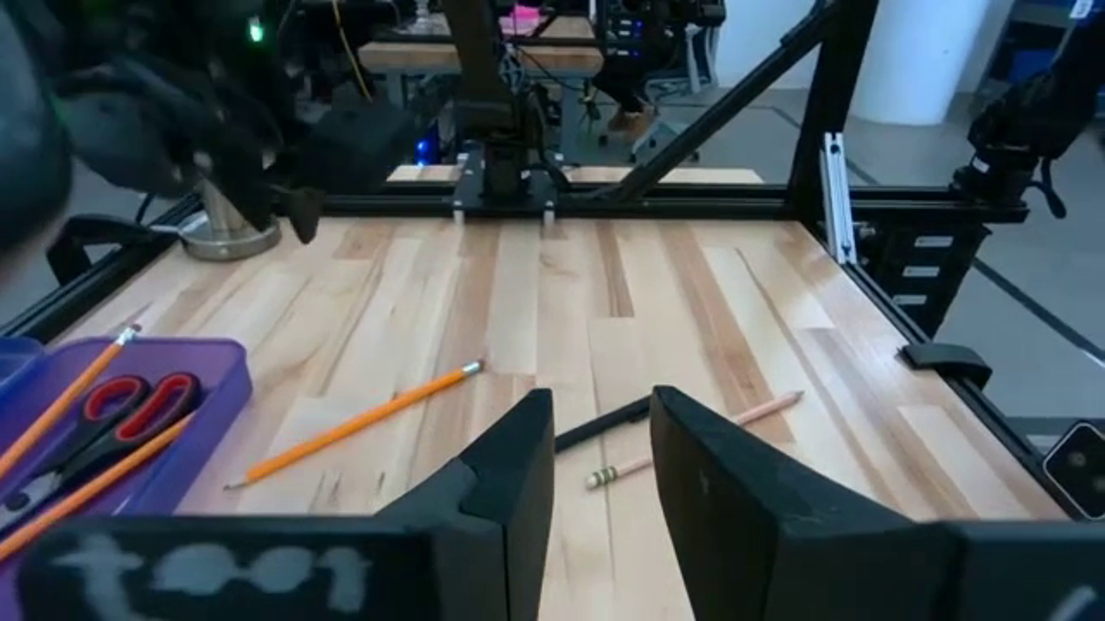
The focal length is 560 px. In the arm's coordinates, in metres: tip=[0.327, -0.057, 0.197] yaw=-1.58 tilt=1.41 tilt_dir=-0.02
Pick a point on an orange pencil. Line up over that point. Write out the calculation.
Orange pencil: pixel (44, 423)
Where the gripper would land: below the picture
Offset right in the picture ≈ -0.330 m
Offset up in the picture ≈ 0.186 m
Picture right, in the arm's axes = (cos(yaw), sin(yaw)) = (cos(-1.58), sin(-1.58)) = (-0.009, -1.000)
Picture up, in the arm's axes = (-sin(yaw), cos(yaw)) = (1.000, -0.009)
Move = offset right × picture right + offset up × picture up = -0.330 × (-0.009, -1.000) + 0.186 × (1.000, -0.009) = (0.189, 0.328) m
New position = tip + move = (0.327, -0.057) + (0.189, 0.328) = (0.516, 0.271) m
Distance to move = √(0.189² + 0.328²) = 0.379 m
Lined up before the move (within 0.02 m)? 0.379 ≥ 0.02, so no
